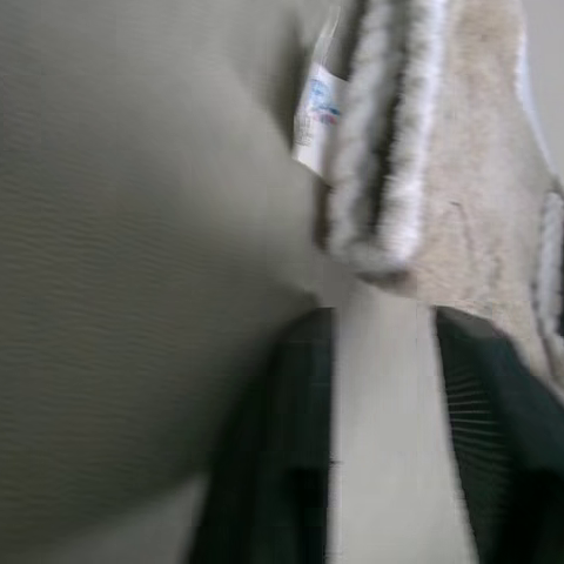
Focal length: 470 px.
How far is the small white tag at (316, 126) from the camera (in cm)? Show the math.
Actual size ~ 2.0 cm
Edges: (309, 168), (326, 70)
Apparent size = sqrt((326 - 309)**2 + (168 - 70)**2) = 99 px
Distance = focal length * actual size / apparent size = 470 * 2.0 / 99 = 9.5 cm
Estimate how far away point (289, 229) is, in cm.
8.7
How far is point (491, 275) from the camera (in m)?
0.157
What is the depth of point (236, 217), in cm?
7.8
